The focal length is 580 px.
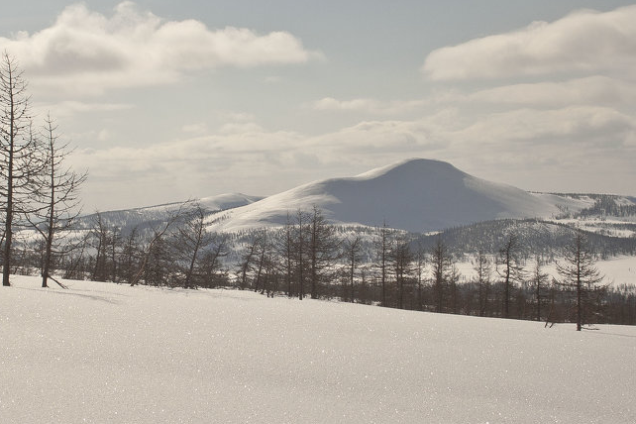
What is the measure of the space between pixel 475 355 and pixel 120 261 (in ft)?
129

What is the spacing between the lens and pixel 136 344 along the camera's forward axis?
10632 mm

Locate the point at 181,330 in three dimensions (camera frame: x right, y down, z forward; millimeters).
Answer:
(-2994, 2569, 12438)

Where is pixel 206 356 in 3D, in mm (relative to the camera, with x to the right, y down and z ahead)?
(-2036, 2577, 10359)

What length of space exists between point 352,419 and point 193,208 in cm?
3152

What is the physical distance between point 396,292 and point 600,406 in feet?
206

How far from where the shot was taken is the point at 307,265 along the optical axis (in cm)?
5120

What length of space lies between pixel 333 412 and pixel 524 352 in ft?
23.4

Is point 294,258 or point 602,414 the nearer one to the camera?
point 602,414

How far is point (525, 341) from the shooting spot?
623 inches

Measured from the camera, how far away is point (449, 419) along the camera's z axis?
8.56 metres

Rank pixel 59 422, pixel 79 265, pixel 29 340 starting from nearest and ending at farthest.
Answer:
pixel 59 422, pixel 29 340, pixel 79 265

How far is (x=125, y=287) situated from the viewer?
23.3 meters

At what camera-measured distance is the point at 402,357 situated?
39.3ft

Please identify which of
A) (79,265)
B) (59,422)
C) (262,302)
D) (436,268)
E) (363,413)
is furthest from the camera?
(436,268)

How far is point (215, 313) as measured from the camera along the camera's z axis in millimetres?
15573

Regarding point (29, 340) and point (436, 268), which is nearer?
point (29, 340)

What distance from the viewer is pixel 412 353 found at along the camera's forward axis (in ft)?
40.9

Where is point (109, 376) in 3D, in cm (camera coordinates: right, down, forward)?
(-310, 244, 839)

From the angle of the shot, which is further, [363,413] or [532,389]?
[532,389]

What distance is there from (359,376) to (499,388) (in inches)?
93.1

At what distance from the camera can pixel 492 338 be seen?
52.0 feet

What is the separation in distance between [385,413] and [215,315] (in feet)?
24.9
